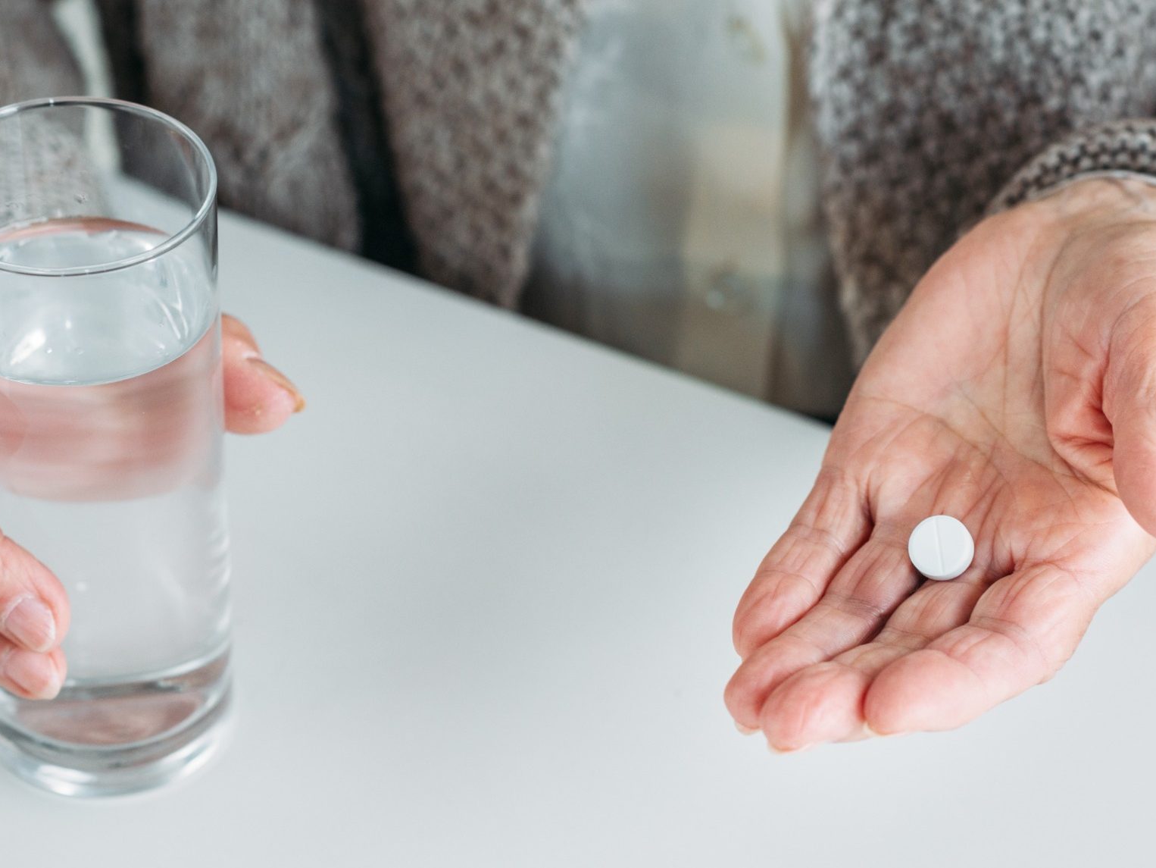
**Question:** Which has the lower depth value, the glass rim or the glass base?
a) the glass base b) the glass rim
**Answer:** b

**Question:** Which has the lower depth value, the clear glass tumbler or the surface at (291, 84)?
a) the surface at (291, 84) b) the clear glass tumbler
**Answer:** b

**Question:** Which has the lower depth value, the surface at (247, 170) or the surface at (957, 315)?
a) the surface at (957, 315) b) the surface at (247, 170)
**Answer:** a

**Question:** How far from the glass base at (114, 731) is the glass rim at (95, 268)?
a) 0.02 m b) 0.07 m c) 0.13 m d) 0.03 m
**Answer:** c

